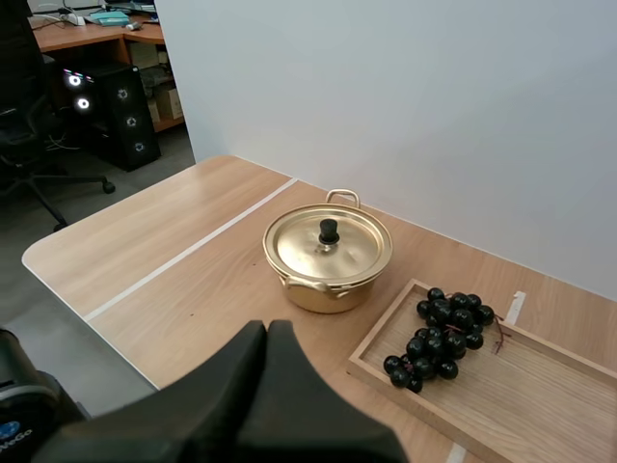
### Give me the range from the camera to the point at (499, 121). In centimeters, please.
47.9 centimeters.

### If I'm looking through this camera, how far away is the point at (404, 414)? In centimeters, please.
38.7 centimeters.

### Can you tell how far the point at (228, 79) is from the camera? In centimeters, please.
72.9 centimeters.

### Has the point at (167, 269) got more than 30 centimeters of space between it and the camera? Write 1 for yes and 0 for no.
1

